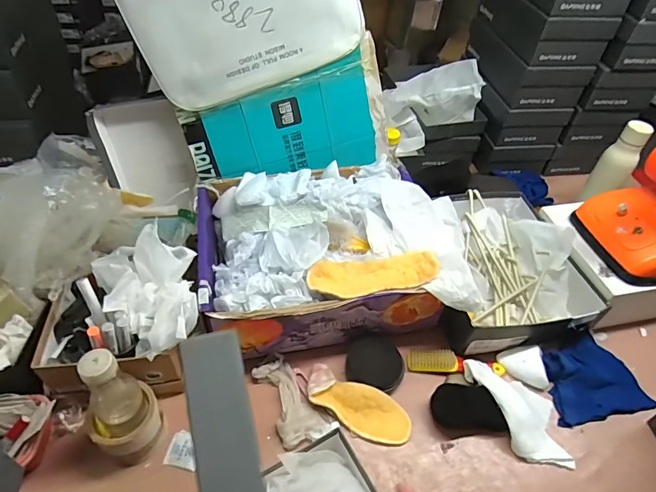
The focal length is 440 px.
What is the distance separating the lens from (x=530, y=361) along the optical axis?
0.721 meters

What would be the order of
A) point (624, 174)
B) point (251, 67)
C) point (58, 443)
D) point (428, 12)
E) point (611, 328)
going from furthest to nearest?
point (428, 12)
point (624, 174)
point (611, 328)
point (251, 67)
point (58, 443)

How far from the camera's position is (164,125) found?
81.2cm

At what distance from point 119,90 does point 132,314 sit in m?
2.362

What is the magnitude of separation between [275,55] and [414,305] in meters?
0.472

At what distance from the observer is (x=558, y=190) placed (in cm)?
121.6

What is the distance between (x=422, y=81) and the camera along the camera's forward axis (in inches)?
39.63

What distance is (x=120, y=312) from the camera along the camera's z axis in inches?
24.04

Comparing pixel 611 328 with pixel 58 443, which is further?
pixel 611 328

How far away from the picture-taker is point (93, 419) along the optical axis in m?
0.583

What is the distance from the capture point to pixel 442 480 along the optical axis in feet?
2.046

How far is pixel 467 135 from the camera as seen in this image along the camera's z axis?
1018 mm

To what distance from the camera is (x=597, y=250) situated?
2.557 feet

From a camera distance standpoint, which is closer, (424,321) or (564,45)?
(424,321)

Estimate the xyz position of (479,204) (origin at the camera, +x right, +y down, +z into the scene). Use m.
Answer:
(0.311, -0.085, 0.903)

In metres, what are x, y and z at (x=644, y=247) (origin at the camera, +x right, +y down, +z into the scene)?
(0.529, 0.003, 0.736)

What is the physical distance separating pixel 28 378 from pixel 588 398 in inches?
33.14

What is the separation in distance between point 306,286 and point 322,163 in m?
0.281

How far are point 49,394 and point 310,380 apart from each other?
37.8cm

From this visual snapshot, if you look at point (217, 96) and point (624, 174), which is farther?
point (624, 174)

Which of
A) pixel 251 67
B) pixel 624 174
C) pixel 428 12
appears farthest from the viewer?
pixel 428 12

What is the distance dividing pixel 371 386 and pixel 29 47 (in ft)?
2.958

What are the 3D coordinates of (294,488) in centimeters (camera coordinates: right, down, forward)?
(-3.5, 25.4, 46.2)
